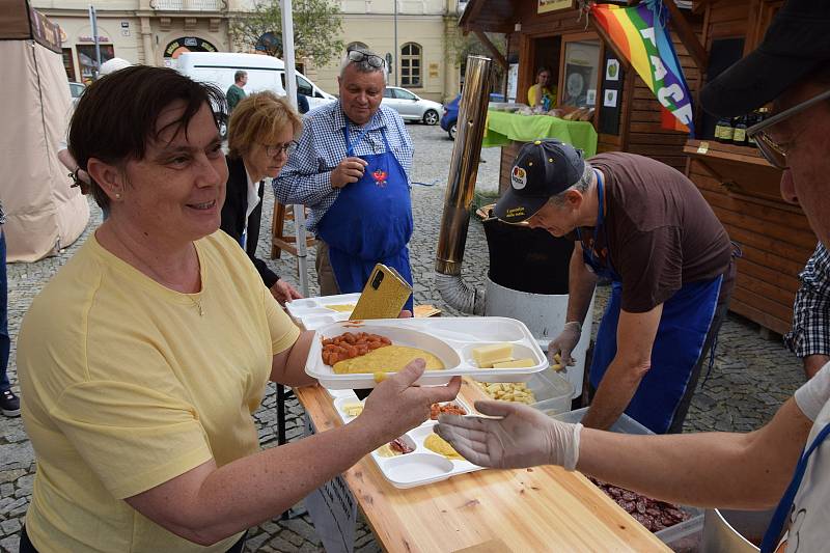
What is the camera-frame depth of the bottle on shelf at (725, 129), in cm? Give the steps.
Edges: (724, 119), (724, 142)
Actual size parallel to the image plane ≈ 19.0 cm
Apparent size = 142 − 119 = 23 px
Focal length ≈ 600 px
Depth = focal length × actual size / apparent size = 600 × 19.0 / 23 = 495.7 cm
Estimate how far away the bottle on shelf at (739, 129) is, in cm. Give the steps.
Edges: (740, 116), (739, 145)
Actual size parallel to the image plane ≈ 23.1 cm
Apparent size = √((740 − 739)² + (145 − 116)²) = 29 px
Depth = focal length × actual size / apparent size = 600 × 23.1 / 29 = 477.9 cm
